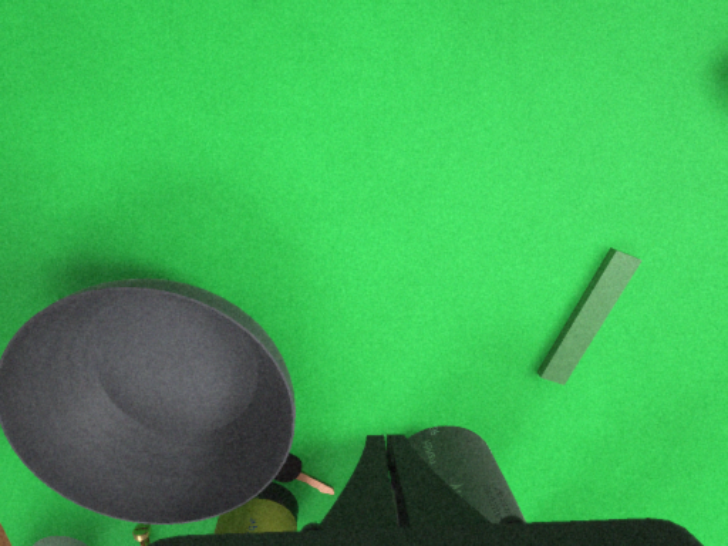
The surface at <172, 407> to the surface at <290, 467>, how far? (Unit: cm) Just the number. 9
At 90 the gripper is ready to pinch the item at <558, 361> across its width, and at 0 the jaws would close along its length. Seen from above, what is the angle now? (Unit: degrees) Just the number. 69
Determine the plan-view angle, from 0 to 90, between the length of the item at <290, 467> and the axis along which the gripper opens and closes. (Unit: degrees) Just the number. 38
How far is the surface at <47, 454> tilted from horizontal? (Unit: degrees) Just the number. 79
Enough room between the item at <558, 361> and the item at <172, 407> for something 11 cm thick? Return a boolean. true
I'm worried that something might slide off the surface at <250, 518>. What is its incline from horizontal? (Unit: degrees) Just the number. 90
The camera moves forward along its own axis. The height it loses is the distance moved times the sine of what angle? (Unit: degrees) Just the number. 69
